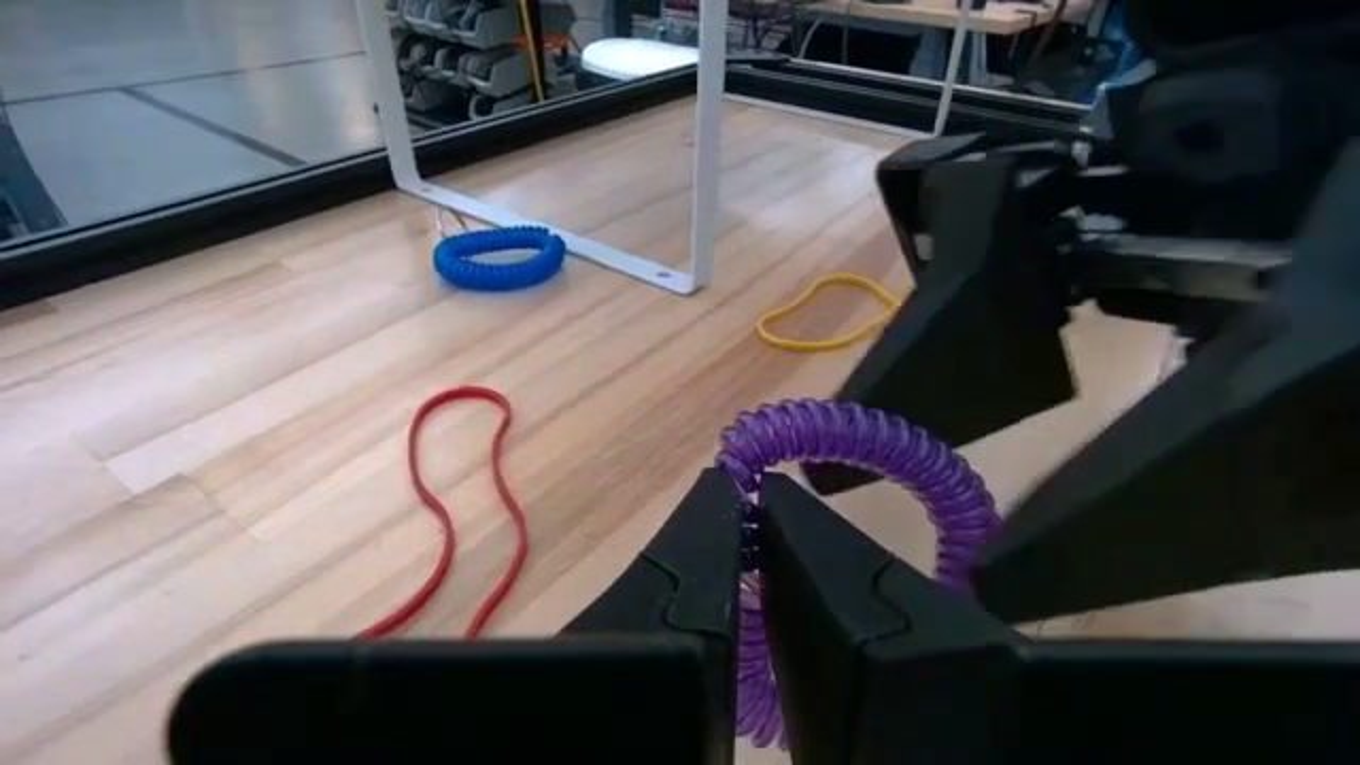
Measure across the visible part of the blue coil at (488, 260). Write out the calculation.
Real size ≈ 5.7 cm
Opposite edges: (434, 265), (563, 254)
Size in pixels = √((563 − 434)² + (265 − 254)²) = 129 px
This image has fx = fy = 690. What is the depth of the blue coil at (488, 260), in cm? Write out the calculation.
Depth = focal length × real size ÷ size in pixels = 690 × 5.7 ÷ 129 = 30.5 cm
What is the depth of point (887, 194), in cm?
19.7
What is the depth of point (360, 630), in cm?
16.3
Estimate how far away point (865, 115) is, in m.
0.542
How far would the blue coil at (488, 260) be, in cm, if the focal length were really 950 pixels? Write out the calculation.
Depth = focal length × real size ÷ size in pixels = 950 × 5.7 ÷ 129 = 42.0 cm
